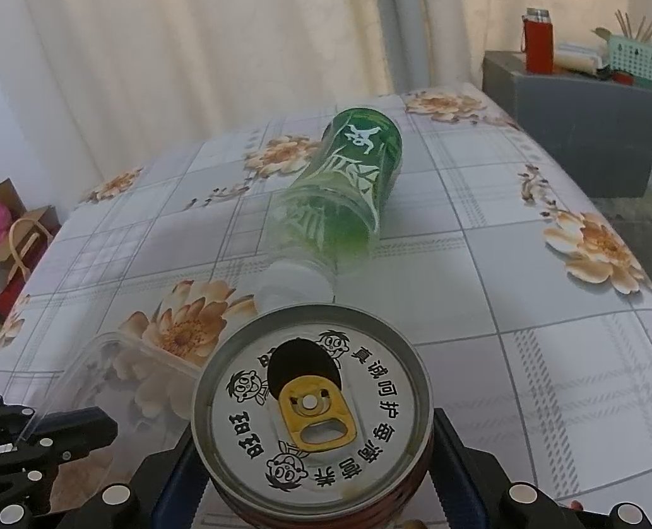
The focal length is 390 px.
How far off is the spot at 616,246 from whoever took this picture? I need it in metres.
0.208 m or so.
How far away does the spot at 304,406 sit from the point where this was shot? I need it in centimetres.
Close to 9.2 cm.
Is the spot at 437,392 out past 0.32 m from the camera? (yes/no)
No.
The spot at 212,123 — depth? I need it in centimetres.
Looks like 103.1 cm.
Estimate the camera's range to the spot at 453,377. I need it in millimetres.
About 167 mm from the camera.
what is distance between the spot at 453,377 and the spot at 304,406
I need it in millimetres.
I get 100 mm.
